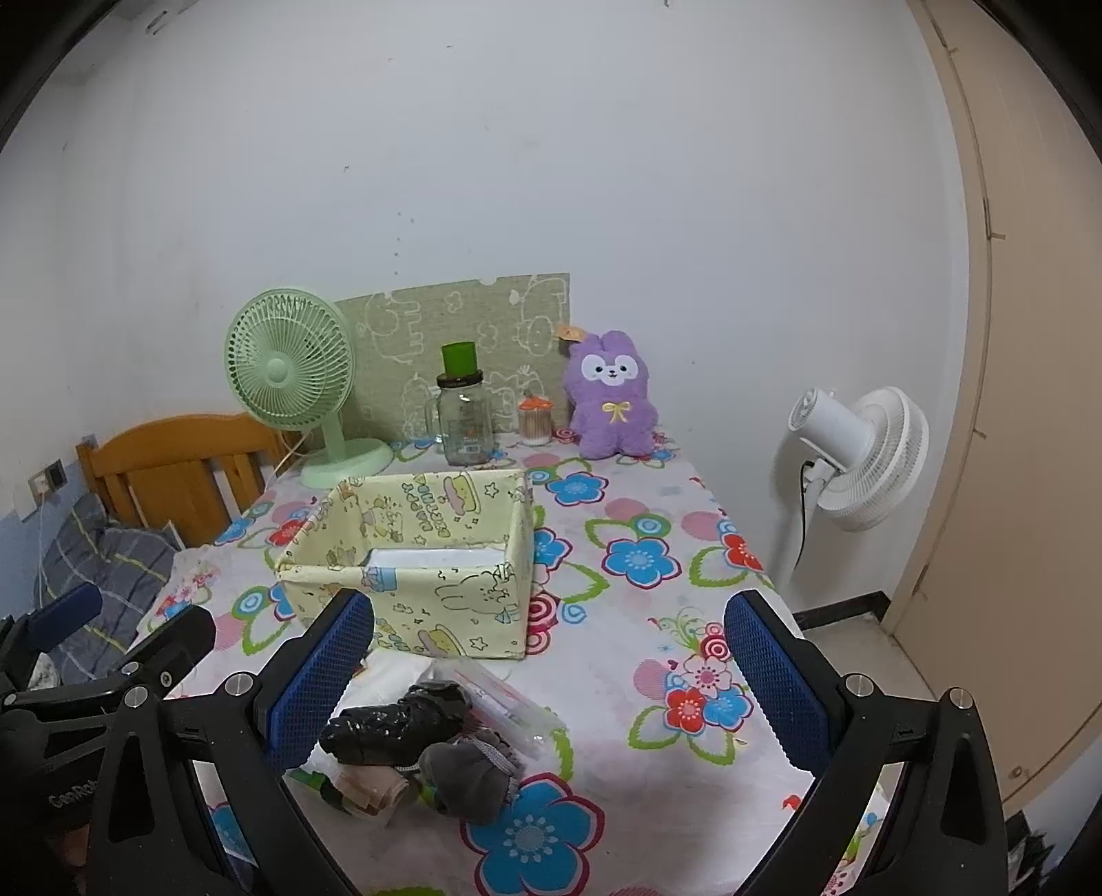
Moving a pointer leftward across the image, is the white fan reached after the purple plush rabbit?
no
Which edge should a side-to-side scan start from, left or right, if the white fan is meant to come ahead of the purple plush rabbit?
right
